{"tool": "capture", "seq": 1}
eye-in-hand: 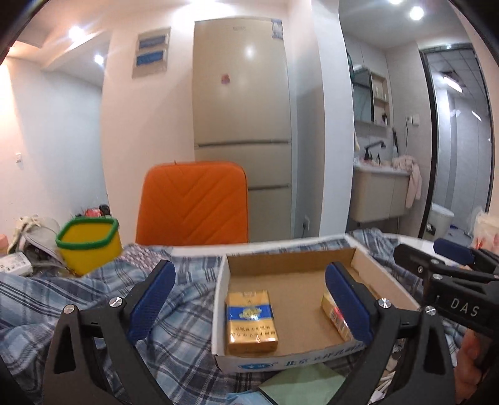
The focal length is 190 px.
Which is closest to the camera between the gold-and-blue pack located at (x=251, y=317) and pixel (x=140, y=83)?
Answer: The gold-and-blue pack located at (x=251, y=317), I think.
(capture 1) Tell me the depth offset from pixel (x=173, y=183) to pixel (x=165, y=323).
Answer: Around -29.4 cm, I think.
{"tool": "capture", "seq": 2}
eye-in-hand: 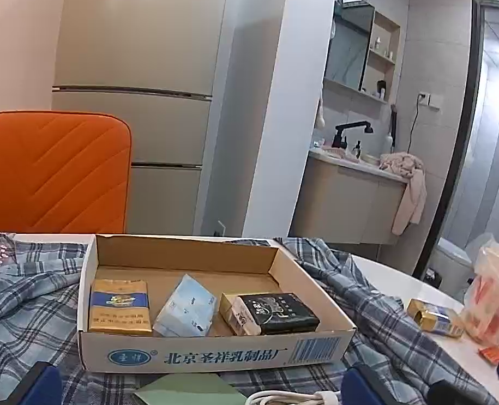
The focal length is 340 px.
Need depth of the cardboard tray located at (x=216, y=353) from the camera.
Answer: 23.7 cm.
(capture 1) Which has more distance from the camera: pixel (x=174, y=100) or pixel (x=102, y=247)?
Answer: That's pixel (x=174, y=100).
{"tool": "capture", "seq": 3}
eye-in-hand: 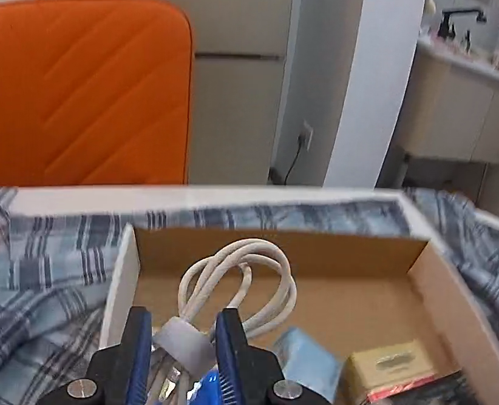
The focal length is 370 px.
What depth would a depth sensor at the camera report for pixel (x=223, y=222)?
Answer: Pixel (x=223, y=222) sits about 32.8 cm away.
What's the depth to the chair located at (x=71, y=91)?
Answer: About 36.9 cm from the camera.
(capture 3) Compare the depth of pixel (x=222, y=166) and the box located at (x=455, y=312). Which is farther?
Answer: Pixel (x=222, y=166) lies farther out.
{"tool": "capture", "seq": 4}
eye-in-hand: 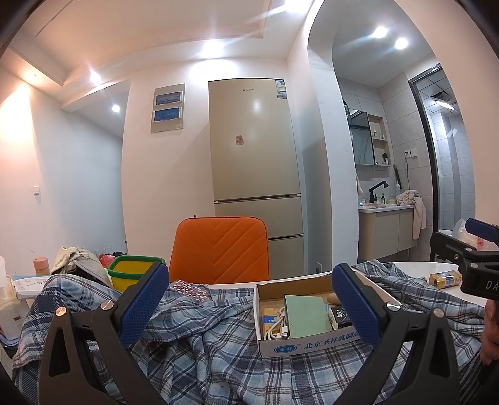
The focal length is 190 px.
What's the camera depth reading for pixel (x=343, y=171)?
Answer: Pixel (x=343, y=171) sits about 127.5 cm away.
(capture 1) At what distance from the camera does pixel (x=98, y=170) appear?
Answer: Maybe 245.7 cm.
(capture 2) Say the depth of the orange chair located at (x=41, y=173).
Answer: 49.5 cm or so.
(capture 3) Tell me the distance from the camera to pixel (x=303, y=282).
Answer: Maybe 27.9 cm.
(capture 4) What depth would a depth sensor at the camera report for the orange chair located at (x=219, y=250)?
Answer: The orange chair located at (x=219, y=250) sits about 60.4 cm away.
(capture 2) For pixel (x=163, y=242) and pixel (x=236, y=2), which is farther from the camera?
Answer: The farther one is pixel (x=236, y=2).
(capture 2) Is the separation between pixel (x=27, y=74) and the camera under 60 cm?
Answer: no
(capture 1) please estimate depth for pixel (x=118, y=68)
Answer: Roughly 104.5 cm.
